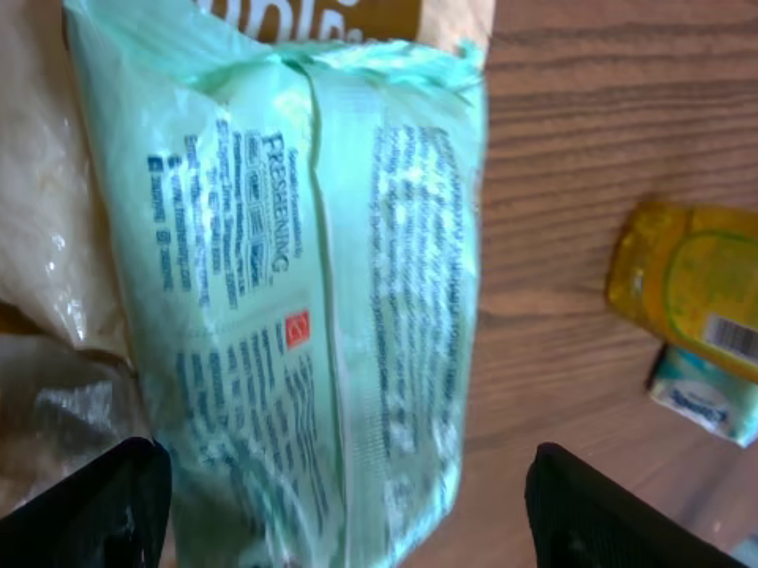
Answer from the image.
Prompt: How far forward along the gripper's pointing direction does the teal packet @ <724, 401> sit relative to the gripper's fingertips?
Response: It's 15.0 cm.

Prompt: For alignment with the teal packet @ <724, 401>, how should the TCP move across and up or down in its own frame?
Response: Aligning the claw with the teal packet @ <724, 401> in gripper coordinates takes 20.8 cm to the right and 10.6 cm down.

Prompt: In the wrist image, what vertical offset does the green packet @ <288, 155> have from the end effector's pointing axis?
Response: I'd say 5.7 cm up.

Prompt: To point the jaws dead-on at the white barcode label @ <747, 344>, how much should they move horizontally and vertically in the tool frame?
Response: It's 15.6 cm to the right and 3.3 cm down.

